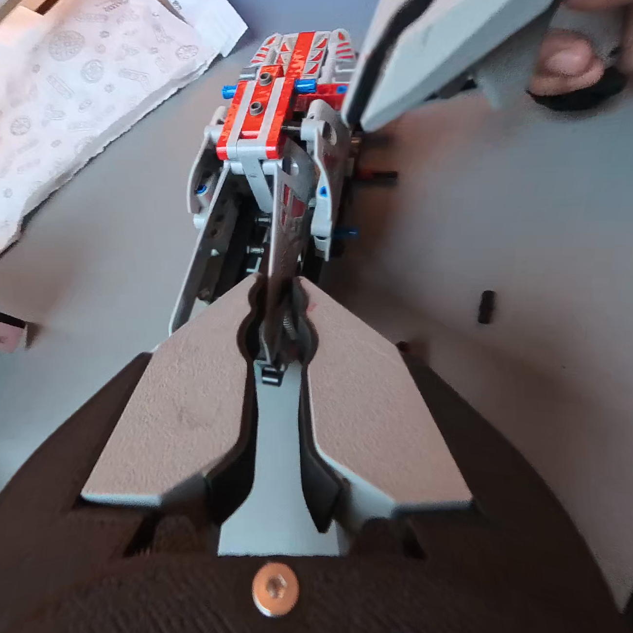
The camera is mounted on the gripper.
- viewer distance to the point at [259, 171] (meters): 0.149
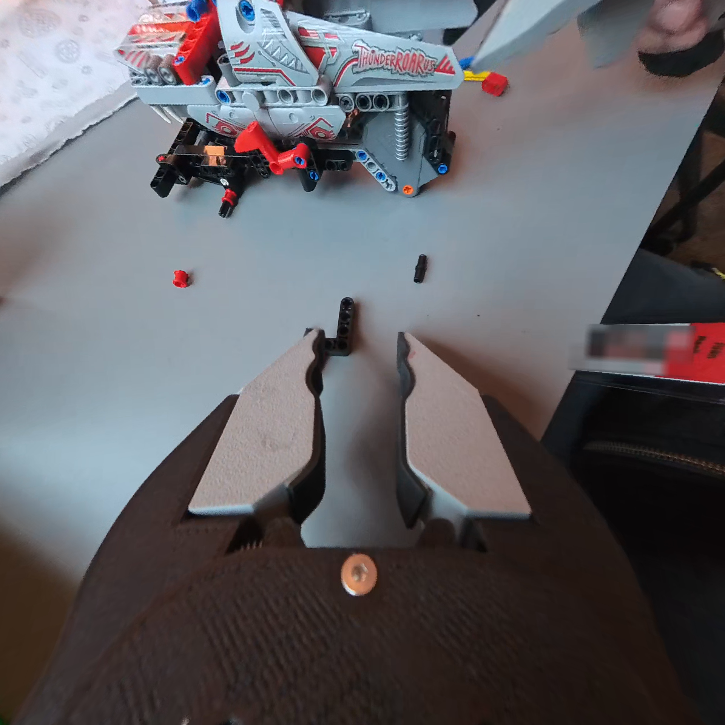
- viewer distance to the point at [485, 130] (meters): 0.201
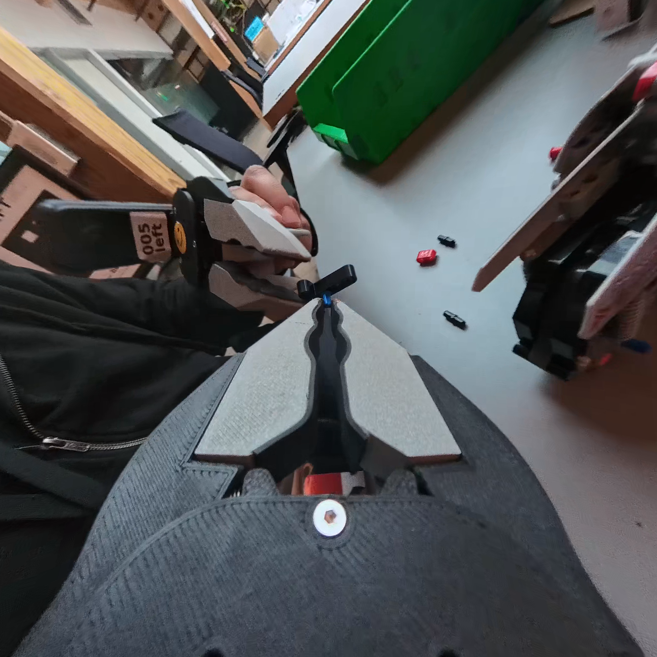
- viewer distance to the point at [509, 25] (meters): 0.310
